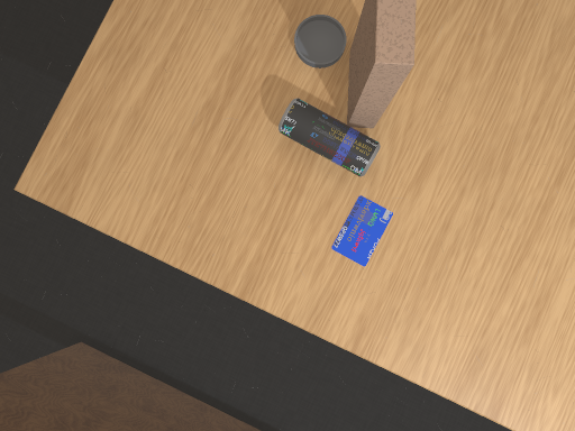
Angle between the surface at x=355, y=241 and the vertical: 90°
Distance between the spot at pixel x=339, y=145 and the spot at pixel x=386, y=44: 20.1 cm
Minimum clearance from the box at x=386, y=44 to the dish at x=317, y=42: 0.8 cm
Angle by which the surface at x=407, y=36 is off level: 0°
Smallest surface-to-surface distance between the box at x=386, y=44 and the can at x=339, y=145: 0.5 cm
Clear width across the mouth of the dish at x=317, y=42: 6.8 cm
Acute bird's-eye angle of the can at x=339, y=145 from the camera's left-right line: 29°
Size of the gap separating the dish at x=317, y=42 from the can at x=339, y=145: 5.9 cm
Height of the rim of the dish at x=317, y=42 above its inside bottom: 1.1 cm
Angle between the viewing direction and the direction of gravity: 5°
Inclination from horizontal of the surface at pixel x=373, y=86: 90°
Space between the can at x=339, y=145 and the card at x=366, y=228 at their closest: 2.9 cm
